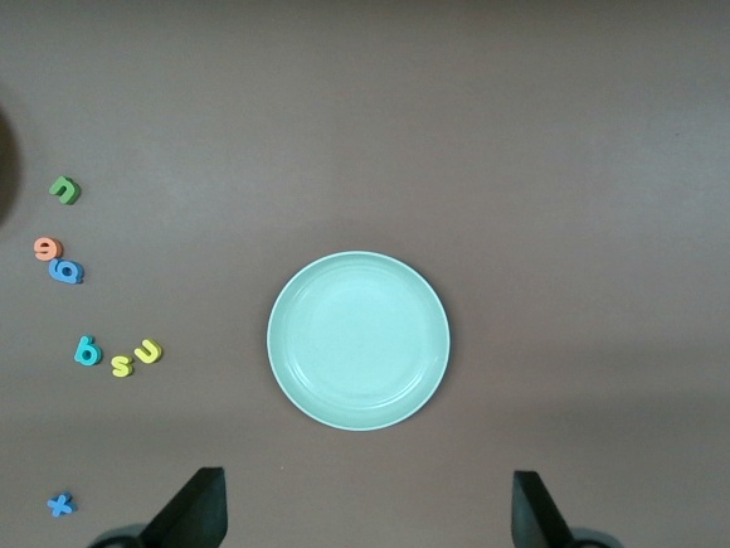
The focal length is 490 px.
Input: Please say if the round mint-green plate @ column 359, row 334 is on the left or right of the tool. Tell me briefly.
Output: Left, no doubt.
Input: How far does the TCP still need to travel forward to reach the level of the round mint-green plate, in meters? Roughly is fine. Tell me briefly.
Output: Still 0.39m.
